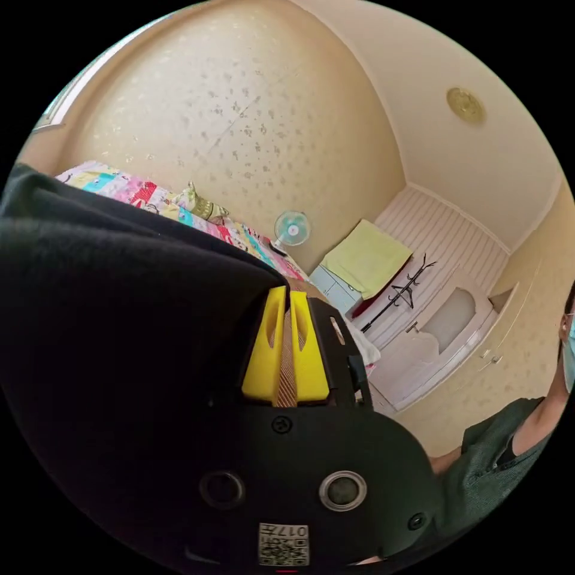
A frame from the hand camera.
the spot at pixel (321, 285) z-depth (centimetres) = 270.1
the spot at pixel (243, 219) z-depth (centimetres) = 168.6
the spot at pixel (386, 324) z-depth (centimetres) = 228.8
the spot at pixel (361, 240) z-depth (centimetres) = 250.9
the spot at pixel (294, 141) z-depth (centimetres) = 131.1
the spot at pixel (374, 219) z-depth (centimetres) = 276.7
